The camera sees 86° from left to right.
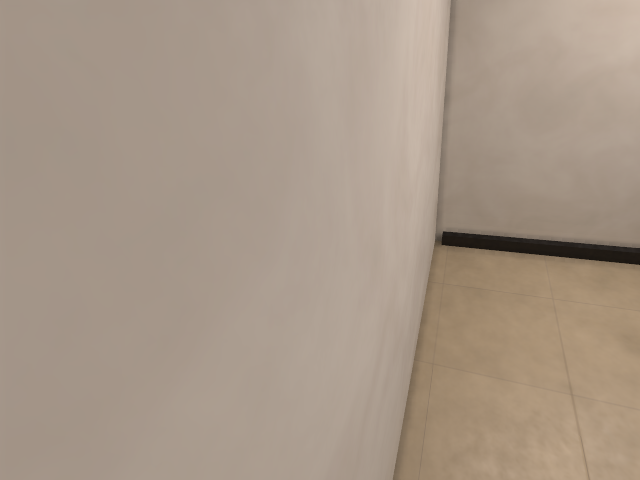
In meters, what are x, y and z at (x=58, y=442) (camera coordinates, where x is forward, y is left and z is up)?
(0.133, 0.102, -0.079)

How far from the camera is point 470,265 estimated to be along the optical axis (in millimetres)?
2297

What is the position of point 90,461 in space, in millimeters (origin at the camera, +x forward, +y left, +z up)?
(147, 99, -95)

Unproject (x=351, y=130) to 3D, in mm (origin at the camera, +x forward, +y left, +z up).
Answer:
(434, -40, 139)

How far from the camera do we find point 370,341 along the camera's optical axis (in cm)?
68.3

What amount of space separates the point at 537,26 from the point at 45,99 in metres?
2.125

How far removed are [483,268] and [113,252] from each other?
2420mm

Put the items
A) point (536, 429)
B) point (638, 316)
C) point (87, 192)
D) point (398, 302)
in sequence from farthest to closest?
point (638, 316) > point (536, 429) > point (398, 302) > point (87, 192)

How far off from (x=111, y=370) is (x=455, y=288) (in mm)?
2229

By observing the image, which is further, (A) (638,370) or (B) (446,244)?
(B) (446,244)

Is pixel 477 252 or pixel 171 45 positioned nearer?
pixel 171 45

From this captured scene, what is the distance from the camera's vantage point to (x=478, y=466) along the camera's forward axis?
138.2 cm

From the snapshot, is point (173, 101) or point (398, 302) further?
point (398, 302)

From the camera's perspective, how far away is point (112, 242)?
14.6cm

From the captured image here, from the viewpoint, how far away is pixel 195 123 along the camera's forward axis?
18.4 cm

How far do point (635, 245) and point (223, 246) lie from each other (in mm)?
2717

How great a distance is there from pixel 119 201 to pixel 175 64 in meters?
0.074

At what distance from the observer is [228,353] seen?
0.233 metres

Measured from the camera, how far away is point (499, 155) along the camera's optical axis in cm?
204.0

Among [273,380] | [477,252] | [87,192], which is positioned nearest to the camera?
[87,192]

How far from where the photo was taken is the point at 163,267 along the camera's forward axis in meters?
0.173

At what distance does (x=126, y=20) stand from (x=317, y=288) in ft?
0.945

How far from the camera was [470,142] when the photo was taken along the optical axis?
6.738 feet
